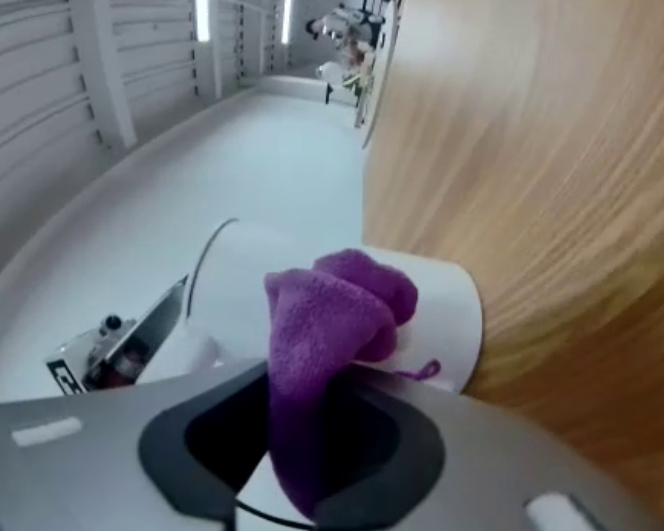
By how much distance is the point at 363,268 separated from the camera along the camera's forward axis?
10.6 centimetres

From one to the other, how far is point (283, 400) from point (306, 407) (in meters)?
0.010

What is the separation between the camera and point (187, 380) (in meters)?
0.073

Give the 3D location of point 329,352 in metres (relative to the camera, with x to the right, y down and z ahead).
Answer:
(0.000, 0.035, 0.089)

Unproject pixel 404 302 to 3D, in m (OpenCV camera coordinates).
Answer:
(0.035, 0.018, 0.112)

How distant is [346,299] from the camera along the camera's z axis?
0.309ft

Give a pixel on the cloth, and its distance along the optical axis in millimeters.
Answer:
(323,315), 91 millimeters

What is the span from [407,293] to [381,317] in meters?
0.022

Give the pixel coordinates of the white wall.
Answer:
[271,155]

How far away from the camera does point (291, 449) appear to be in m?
0.095

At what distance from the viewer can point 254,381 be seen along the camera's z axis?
0.275 feet

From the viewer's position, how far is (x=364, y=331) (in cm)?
9.5

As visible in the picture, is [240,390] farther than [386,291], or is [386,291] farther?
[386,291]

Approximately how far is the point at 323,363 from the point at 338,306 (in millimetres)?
23

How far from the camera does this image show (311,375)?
87 mm

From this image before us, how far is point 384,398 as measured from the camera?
0.253ft

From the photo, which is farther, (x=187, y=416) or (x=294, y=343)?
(x=294, y=343)

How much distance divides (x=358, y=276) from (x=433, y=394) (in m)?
0.057

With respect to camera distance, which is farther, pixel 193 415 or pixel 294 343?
pixel 294 343
